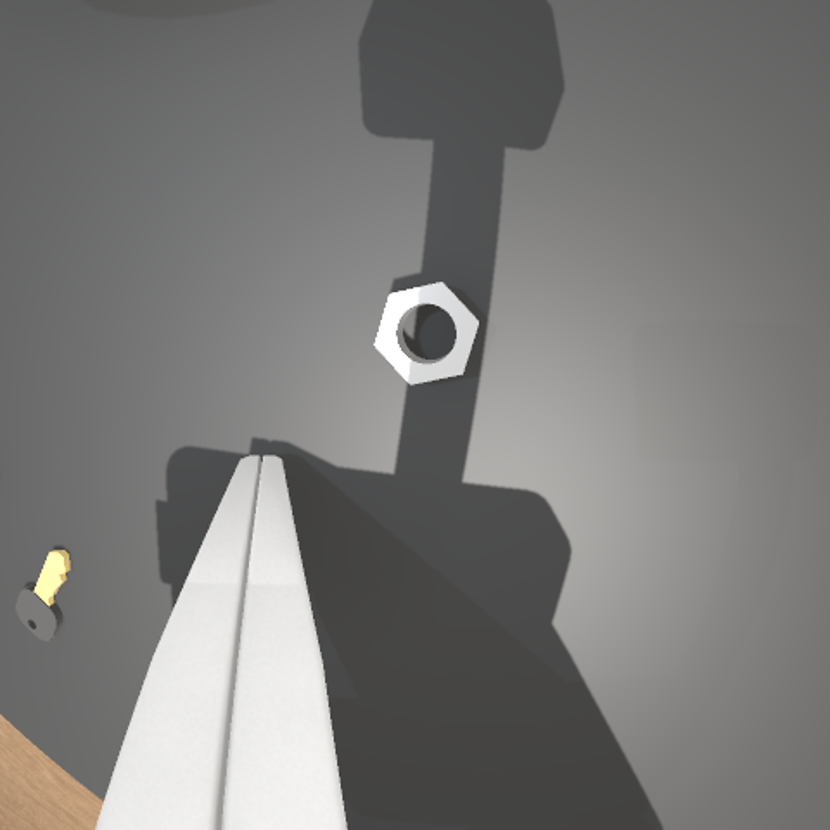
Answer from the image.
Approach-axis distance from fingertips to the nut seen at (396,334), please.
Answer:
7 mm
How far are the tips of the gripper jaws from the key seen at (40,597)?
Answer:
103 mm
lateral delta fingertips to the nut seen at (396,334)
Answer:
right 30 mm
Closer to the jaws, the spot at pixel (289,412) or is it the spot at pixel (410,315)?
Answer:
the spot at pixel (289,412)
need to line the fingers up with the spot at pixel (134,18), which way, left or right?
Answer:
left
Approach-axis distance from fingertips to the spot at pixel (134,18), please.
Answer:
82 mm
